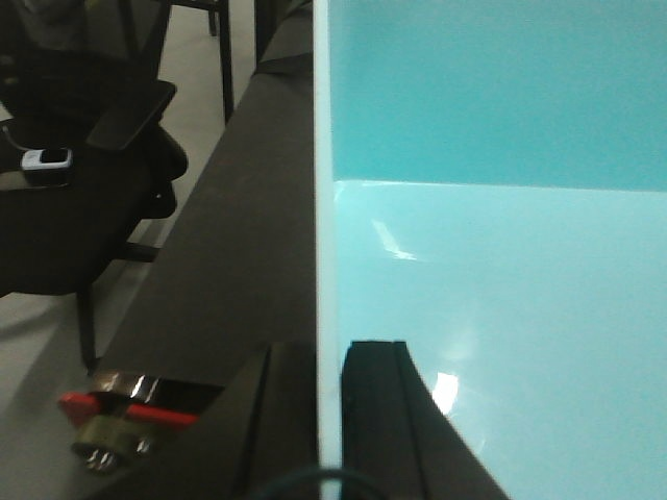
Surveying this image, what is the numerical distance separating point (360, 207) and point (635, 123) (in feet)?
0.41

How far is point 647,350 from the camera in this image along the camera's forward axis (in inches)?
8.36

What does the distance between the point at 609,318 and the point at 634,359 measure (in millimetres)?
19

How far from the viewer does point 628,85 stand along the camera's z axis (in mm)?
221

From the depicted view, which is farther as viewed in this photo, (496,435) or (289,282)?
(289,282)

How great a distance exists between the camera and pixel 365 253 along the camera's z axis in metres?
0.24

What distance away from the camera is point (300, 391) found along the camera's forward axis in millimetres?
87

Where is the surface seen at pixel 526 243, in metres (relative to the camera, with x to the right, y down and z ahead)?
(0.090, 0.007, 0.227)

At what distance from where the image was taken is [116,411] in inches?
18.77

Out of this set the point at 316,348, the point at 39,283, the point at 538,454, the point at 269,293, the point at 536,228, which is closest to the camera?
the point at 316,348

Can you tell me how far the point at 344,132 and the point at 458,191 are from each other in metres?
0.06

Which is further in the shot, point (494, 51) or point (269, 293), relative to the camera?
point (269, 293)

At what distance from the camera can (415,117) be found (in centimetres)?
23.2

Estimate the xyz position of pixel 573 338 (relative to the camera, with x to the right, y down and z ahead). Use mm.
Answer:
(104, 46, 214)

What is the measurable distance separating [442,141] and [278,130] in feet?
2.10

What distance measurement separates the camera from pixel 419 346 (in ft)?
0.71

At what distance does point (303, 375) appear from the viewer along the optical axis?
9.1 cm

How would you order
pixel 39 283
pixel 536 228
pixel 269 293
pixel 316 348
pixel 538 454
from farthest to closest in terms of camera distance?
pixel 39 283 → pixel 269 293 → pixel 536 228 → pixel 538 454 → pixel 316 348

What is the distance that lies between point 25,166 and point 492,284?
1.34 meters

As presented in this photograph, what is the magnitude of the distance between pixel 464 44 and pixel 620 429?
0.556 feet

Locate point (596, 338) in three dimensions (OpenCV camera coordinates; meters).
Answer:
(0.114, 0.046, 0.214)

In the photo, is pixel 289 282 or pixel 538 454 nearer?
pixel 538 454

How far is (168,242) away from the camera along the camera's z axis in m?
0.65
